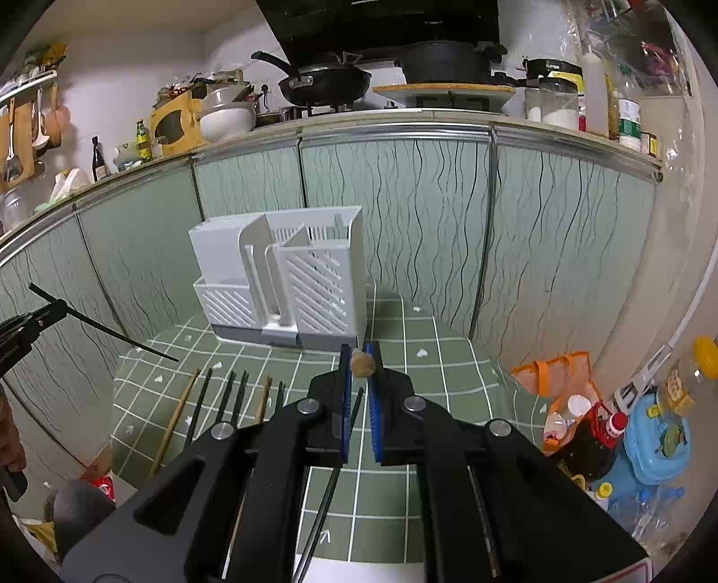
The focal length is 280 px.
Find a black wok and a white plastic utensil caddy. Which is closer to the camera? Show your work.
Black wok: pixel (330, 84), depth ~ 68.5 cm
White plastic utensil caddy: pixel (282, 276), depth ~ 31.6 cm
Comparison: 31.6 < 68.5
Answer: white plastic utensil caddy
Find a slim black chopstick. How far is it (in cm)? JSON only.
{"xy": [198, 407], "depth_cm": 29.1}
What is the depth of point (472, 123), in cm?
44.6
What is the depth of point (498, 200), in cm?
49.3
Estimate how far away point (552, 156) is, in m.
0.398
